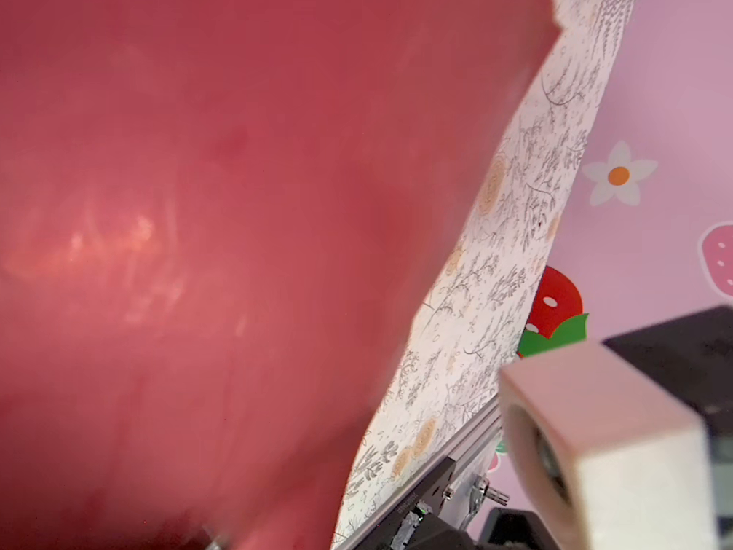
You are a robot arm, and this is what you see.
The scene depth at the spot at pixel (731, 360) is 10.4 cm.
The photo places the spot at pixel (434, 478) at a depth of 49.4 cm.
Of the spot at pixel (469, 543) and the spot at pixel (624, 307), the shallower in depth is the spot at pixel (469, 543).
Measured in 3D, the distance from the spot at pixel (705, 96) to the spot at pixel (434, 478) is 43.3 cm.
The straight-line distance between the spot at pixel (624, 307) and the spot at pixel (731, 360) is 59.8 cm.
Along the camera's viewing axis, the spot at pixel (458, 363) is 47.0 cm out.
